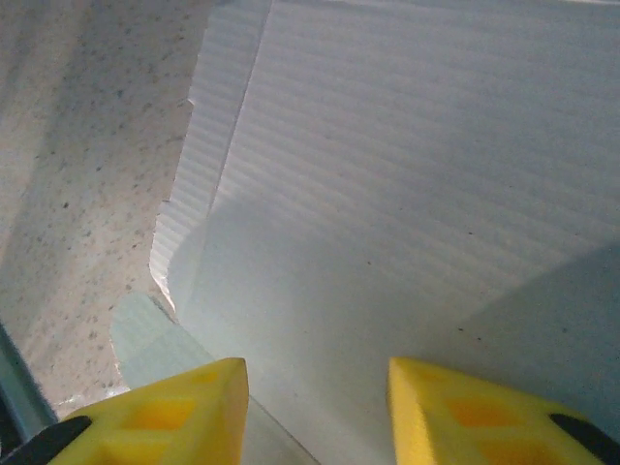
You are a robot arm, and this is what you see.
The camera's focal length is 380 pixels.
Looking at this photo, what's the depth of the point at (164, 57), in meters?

Approx. 0.159 m

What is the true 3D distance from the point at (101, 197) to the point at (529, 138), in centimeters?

Approx. 19.0 cm

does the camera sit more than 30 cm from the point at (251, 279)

No

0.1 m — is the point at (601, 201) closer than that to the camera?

Yes

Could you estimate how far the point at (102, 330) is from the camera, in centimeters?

Approx. 19.1 cm

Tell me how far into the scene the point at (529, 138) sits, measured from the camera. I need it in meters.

Approx. 0.080 m

